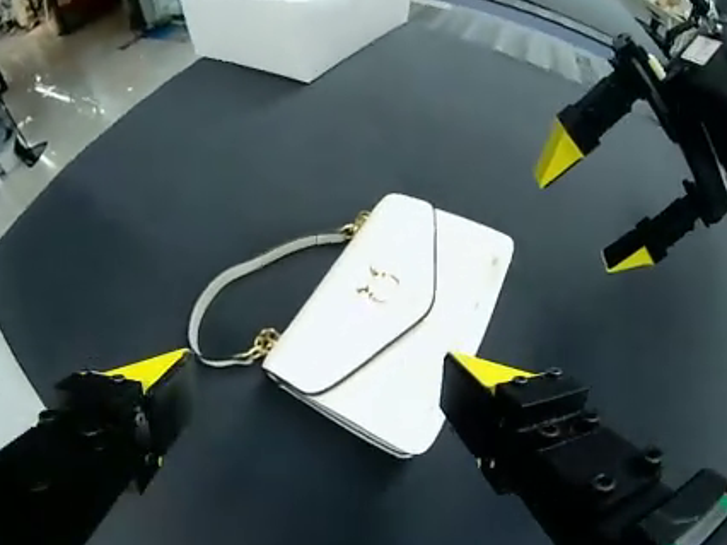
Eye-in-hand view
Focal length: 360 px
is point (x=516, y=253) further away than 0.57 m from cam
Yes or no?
No

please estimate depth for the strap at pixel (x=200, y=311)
Depth: 0.318 m.

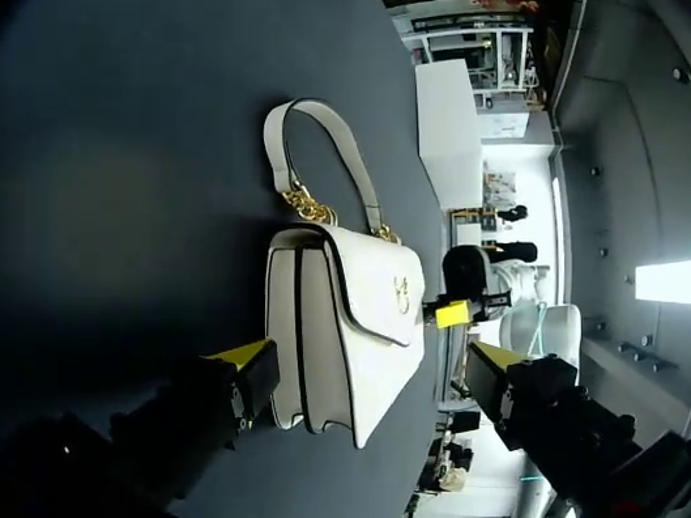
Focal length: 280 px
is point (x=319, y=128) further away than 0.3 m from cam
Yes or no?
No

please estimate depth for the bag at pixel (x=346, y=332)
Depth: 0.145 m.

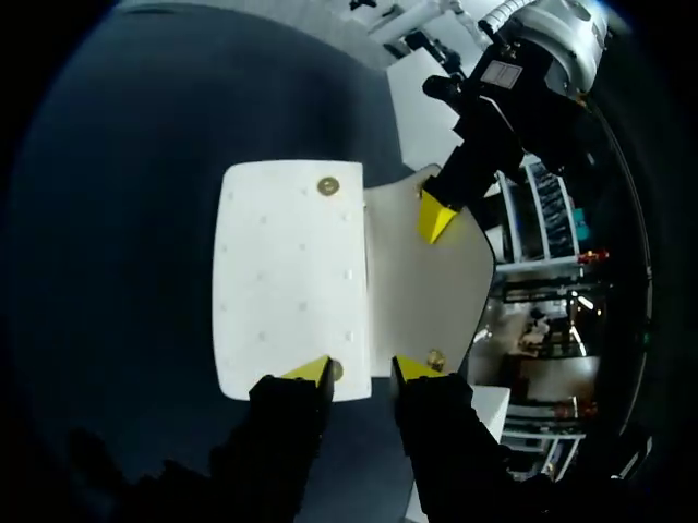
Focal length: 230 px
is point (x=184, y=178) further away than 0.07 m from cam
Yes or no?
Yes

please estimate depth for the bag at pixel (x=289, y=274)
Depth: 0.173 m.

